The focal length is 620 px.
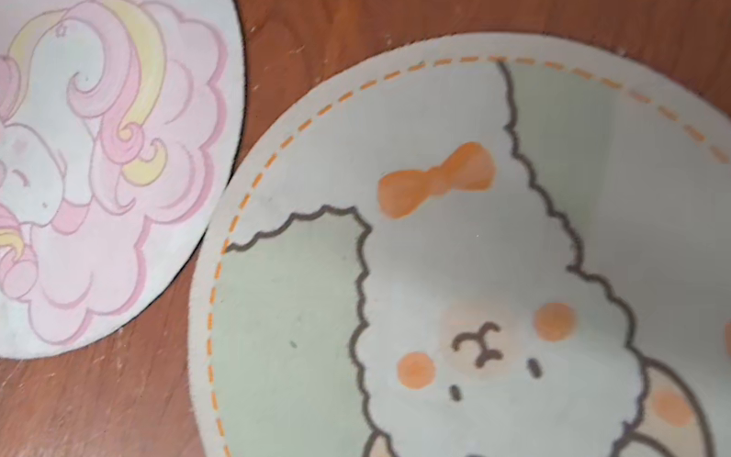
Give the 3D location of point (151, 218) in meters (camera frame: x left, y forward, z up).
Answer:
(0.076, 0.210, 0.003)

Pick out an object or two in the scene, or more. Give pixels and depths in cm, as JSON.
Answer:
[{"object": "pale green llama coaster", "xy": [519, 331], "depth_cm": 19.3}]

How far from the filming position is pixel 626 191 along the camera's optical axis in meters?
0.190

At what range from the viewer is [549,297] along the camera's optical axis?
0.630 feet

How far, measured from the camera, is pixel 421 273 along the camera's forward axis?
0.197 meters

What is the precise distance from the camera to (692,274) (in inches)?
7.39

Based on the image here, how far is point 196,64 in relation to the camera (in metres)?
0.210

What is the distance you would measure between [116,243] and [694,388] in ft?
0.584

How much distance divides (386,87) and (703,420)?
0.388ft

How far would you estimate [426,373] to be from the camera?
0.196 meters

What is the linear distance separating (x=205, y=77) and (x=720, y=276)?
0.161 meters

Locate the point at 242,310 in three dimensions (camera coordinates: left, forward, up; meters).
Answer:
(0.042, 0.204, -0.025)

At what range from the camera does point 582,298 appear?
0.626 ft

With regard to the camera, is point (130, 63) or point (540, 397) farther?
point (130, 63)

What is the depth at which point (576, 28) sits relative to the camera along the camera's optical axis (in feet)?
0.635

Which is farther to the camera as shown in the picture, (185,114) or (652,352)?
(185,114)

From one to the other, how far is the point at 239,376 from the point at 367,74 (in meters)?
0.101
